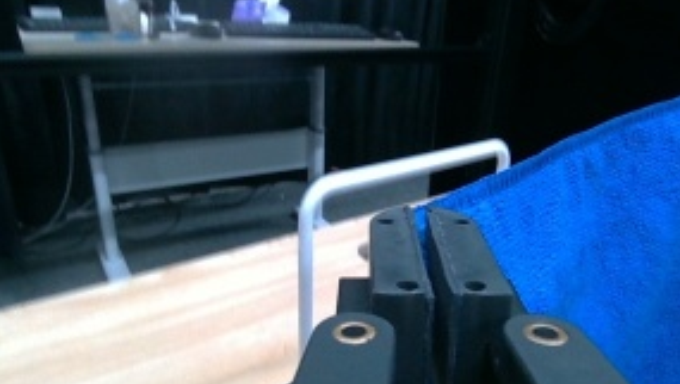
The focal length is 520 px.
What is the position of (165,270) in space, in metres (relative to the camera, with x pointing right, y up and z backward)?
(-0.177, -0.081, -0.533)

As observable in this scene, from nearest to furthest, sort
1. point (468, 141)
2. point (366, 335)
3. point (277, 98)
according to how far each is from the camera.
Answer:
point (366, 335) < point (468, 141) < point (277, 98)

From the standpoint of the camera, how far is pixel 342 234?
623 millimetres

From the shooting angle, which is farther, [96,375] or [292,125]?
[292,125]

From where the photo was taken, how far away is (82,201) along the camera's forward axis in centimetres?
193.9

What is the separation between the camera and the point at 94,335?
43.6cm

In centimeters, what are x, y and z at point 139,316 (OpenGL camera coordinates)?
(-17.7, -11.1, -46.3)

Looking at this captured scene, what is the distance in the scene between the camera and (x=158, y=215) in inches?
81.47

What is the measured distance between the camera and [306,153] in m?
1.971

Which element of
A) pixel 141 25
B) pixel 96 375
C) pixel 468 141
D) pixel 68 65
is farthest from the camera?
pixel 468 141

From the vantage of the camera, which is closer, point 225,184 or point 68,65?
point 68,65

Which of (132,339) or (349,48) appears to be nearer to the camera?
(132,339)

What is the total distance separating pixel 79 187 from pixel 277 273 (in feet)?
5.349

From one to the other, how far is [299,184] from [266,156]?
0.567 m

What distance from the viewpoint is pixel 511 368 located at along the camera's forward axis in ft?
0.215

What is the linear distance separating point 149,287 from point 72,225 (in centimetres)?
165.9

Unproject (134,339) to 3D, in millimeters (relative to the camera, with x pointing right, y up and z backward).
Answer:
(-171, -124, -434)

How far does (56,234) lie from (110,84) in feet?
1.893

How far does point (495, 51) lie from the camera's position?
151.4cm

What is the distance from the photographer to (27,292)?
156.9cm

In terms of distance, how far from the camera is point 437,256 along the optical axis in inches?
3.54

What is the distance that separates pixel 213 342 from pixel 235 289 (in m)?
0.079

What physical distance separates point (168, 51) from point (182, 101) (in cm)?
94.1
